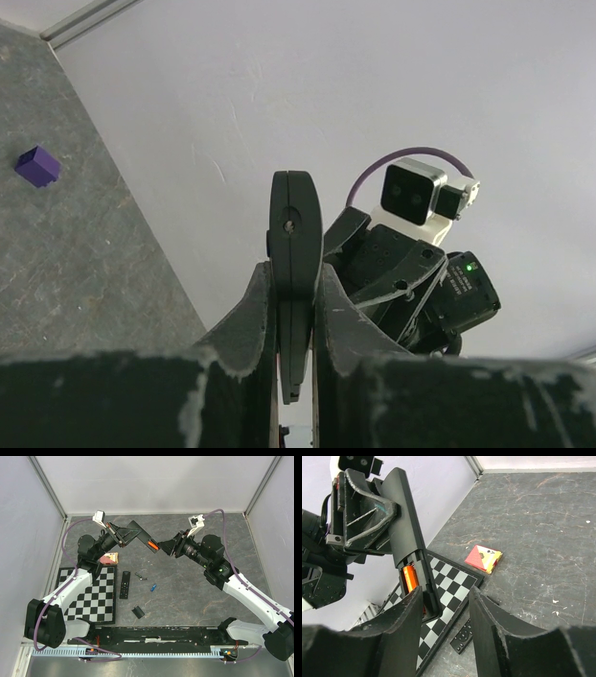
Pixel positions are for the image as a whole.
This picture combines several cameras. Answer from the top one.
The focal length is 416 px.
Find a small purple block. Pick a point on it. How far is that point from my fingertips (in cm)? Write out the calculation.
Where the fingertips would meet: at (297, 270), depth ~ 14.9 cm
Small purple block: at (38, 167), depth ~ 53.7 cm
Forward = object depth - fingertip depth = 53.7 - 14.9 = 38.8 cm
Right of the fingertips ~ -34.4 cm
Down from the fingertips ~ -8.6 cm
Straight-line distance = sqrt(forward**2 + right**2 + down**2) = sqrt(38.8**2 + (-34.4)**2 + (-8.6)**2) = 52.6 cm
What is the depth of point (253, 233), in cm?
83.1
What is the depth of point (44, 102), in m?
0.657
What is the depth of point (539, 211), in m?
0.790
